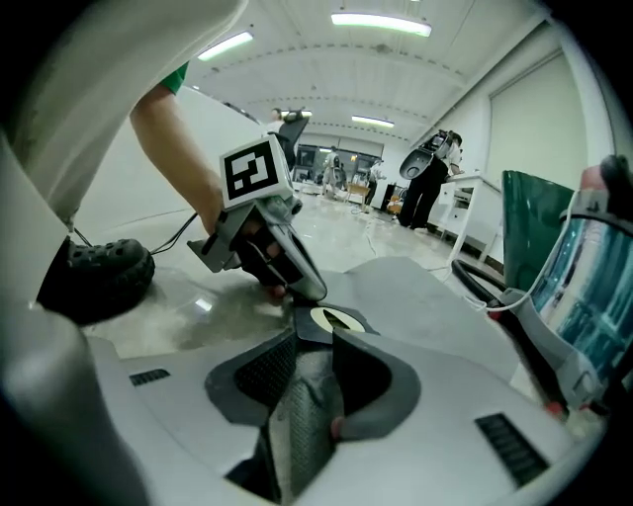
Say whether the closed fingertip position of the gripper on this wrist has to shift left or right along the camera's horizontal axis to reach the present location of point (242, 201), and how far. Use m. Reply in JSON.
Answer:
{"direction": "left", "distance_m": 0.058}

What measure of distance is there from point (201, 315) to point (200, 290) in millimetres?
50

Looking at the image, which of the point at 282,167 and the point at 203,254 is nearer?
the point at 282,167

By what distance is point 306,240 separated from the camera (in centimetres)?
45.9

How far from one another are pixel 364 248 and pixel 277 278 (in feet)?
1.28

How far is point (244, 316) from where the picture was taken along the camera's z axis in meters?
0.16

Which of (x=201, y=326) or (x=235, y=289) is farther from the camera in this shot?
(x=235, y=289)

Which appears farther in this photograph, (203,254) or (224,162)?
(203,254)

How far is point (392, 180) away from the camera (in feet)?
14.99

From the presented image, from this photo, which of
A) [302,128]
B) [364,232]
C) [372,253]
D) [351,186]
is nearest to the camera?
[372,253]

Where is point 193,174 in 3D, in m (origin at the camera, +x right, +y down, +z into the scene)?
(-0.137, -0.092, 0.127)

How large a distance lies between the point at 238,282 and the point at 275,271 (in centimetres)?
9.9

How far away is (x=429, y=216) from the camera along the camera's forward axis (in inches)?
68.02

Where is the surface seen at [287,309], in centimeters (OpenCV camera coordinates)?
(-3.7, 6.9, 18.5)

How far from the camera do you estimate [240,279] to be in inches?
8.64

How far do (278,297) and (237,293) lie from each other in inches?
2.29

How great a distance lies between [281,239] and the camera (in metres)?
0.14

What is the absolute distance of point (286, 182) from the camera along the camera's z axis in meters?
0.12

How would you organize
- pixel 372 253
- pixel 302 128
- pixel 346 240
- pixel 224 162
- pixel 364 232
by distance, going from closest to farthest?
pixel 224 162 < pixel 372 253 < pixel 346 240 < pixel 364 232 < pixel 302 128

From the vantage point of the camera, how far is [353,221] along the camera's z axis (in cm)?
103.3

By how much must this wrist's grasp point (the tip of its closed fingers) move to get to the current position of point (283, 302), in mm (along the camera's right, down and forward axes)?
(-37, 10, 88)

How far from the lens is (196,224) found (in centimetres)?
40.0

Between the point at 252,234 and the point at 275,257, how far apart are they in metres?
0.04

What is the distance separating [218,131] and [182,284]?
807 millimetres

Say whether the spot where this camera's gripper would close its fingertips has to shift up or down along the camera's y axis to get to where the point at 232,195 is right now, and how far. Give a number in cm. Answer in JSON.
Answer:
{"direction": "up", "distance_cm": 10.9}

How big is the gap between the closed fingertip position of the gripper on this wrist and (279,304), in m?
0.09

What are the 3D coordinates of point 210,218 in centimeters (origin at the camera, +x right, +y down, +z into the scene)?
(-12.0, -4.2, 14.6)
